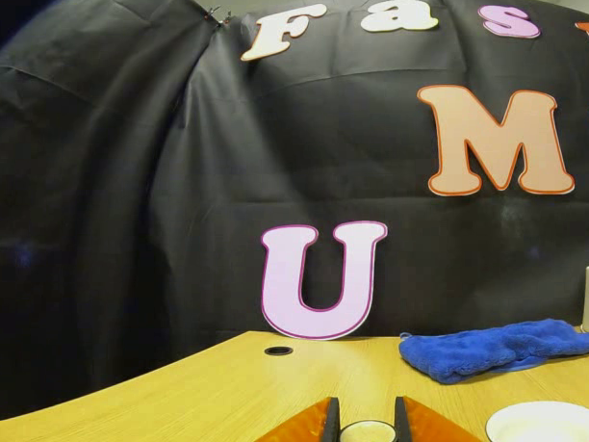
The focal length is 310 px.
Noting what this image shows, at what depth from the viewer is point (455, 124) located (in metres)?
0.681

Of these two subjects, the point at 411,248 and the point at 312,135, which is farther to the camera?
the point at 312,135

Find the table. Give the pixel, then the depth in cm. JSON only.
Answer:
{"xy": [158, 413], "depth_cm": 27.6}

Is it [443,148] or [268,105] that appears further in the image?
[268,105]

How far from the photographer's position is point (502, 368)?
343 millimetres

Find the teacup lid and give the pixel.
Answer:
[369,439]

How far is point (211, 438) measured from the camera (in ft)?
0.751

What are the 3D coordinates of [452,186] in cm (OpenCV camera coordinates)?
(37.3, -10.5, 66.7)

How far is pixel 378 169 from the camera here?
0.763 metres

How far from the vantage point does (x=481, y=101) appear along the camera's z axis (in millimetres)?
675

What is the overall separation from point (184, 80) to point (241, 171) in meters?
0.480

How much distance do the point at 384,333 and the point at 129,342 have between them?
669 mm

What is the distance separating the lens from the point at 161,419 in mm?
262

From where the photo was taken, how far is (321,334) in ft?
2.167

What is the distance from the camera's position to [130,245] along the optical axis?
28.99 inches

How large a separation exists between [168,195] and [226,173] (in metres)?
0.183

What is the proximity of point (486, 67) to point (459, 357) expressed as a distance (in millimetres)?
895

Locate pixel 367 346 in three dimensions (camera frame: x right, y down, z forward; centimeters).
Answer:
(14.6, 30.1, 58.9)

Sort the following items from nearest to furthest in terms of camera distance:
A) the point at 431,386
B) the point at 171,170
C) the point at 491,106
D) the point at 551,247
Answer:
the point at 431,386 < the point at 551,247 < the point at 491,106 < the point at 171,170
